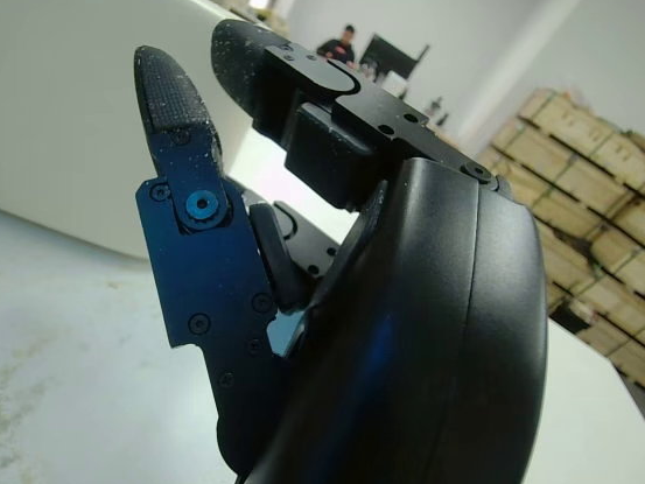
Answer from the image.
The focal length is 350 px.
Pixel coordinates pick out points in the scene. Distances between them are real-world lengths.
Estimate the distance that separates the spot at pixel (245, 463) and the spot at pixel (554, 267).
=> Approx. 3.120 meters.
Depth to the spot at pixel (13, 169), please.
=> Approx. 0.188 meters.
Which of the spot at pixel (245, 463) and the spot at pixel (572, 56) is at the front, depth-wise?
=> The spot at pixel (245, 463).
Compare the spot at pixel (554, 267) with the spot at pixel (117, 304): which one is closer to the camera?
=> The spot at pixel (117, 304).
